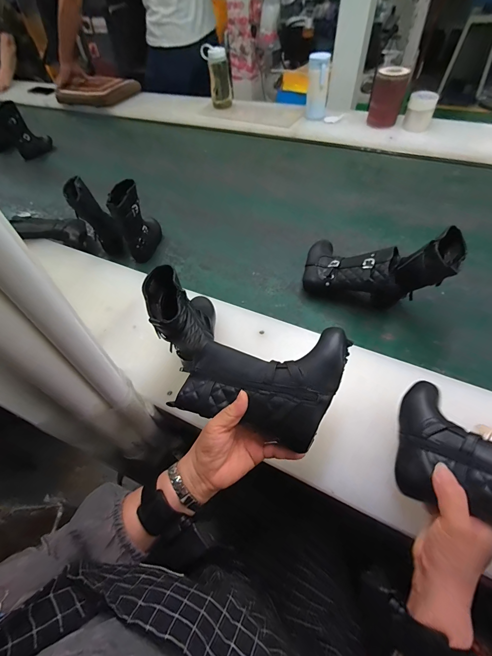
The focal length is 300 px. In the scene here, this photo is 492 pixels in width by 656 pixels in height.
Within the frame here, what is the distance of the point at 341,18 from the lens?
1.06m

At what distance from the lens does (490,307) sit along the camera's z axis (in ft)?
2.05

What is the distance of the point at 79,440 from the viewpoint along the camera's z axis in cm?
46.2

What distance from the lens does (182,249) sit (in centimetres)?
79.4

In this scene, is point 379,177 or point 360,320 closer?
point 360,320

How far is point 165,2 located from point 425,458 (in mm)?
1833

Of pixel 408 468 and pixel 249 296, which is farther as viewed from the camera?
pixel 249 296

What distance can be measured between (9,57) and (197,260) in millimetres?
2024

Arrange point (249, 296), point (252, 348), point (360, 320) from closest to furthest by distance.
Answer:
point (252, 348)
point (360, 320)
point (249, 296)

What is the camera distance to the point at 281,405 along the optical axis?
0.34 m

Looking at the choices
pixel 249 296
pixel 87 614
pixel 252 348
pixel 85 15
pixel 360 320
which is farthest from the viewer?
pixel 85 15

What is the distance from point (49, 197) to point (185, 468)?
3.662ft

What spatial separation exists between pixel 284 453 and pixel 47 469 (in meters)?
1.42

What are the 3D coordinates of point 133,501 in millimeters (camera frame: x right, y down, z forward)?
(-131, 202, 346)

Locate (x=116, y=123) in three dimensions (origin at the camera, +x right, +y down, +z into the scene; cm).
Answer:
(-58.6, -92.2, 134.0)

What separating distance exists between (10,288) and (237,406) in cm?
25.5

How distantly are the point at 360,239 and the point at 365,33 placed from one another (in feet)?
2.81

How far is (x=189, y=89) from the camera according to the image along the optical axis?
5.153 ft

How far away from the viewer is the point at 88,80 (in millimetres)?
1483

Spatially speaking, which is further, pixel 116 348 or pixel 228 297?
pixel 228 297

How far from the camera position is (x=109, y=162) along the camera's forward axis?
1157 millimetres

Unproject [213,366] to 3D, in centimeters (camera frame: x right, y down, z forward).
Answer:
(-4.3, 5.1, 39.7)

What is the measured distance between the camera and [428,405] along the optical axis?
0.38 m
